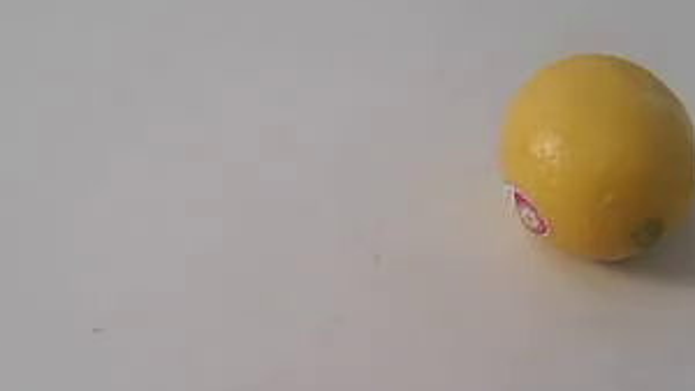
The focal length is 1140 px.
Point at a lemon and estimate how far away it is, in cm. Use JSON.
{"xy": [601, 160], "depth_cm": 30.8}
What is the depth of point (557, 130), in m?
0.31
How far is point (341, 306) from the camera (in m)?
0.33
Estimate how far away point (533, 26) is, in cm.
45.3
